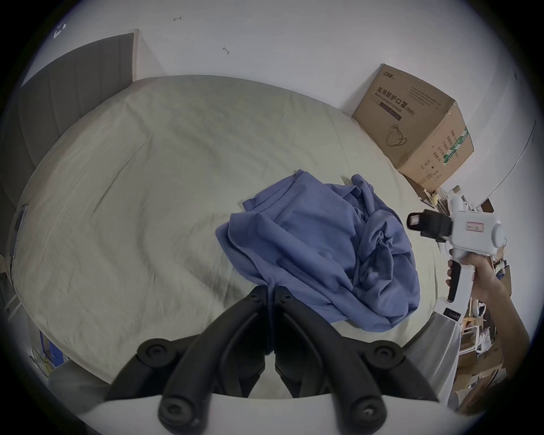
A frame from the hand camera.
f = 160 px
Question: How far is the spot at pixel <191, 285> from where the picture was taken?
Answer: Roughly 153 mm

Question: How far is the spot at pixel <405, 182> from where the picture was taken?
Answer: Roughly 562 mm

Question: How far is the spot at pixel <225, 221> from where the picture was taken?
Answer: Roughly 209 mm

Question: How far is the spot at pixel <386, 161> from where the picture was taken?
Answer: Roughly 595 mm

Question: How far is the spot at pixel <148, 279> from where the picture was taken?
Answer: Roughly 139 mm

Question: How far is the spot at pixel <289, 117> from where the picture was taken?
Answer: Roughly 474 mm

